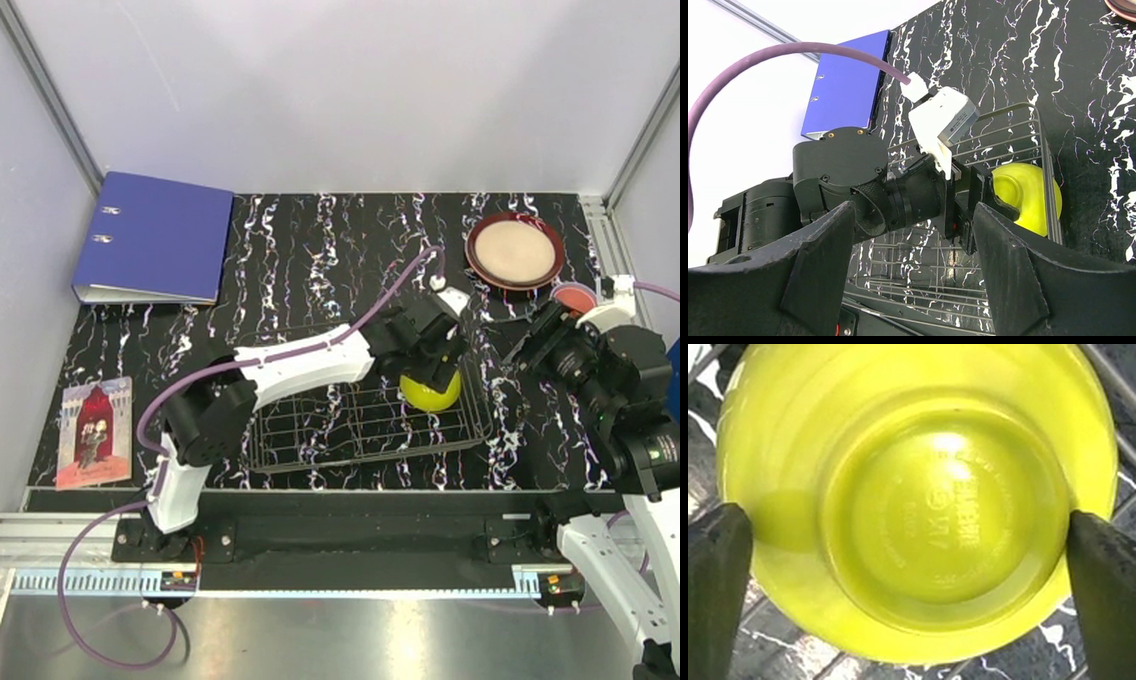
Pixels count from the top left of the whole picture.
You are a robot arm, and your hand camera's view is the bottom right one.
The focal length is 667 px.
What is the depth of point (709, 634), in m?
0.116
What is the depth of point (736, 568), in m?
0.133
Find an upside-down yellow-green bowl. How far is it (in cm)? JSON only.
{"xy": [916, 363], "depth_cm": 13.2}
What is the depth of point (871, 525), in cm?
12.7
